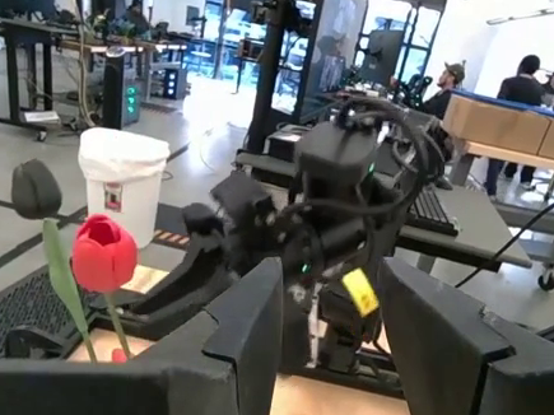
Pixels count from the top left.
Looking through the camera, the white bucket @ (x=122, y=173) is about 214.8 centimeters away.
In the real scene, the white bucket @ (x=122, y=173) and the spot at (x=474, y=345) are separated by 224.8 centimeters, point to point.
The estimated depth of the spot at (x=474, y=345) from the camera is 6.1 centimeters.
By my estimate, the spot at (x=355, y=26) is 127.9 centimeters from the camera.
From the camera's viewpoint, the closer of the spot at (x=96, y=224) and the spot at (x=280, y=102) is the spot at (x=96, y=224).
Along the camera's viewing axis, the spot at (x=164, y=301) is 34.0 centimeters out.
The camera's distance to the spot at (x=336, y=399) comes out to 56.6 centimeters.
